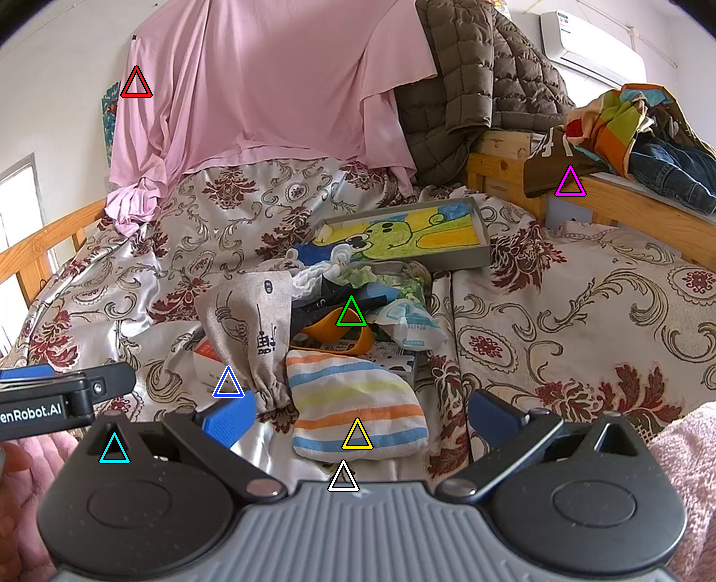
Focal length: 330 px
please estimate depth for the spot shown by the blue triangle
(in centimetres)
33.7 cm
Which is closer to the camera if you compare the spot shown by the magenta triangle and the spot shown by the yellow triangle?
the spot shown by the yellow triangle
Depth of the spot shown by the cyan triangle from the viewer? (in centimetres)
6.6 cm
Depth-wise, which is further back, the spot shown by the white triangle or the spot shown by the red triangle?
the spot shown by the red triangle
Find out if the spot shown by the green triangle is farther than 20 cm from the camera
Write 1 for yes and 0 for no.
1
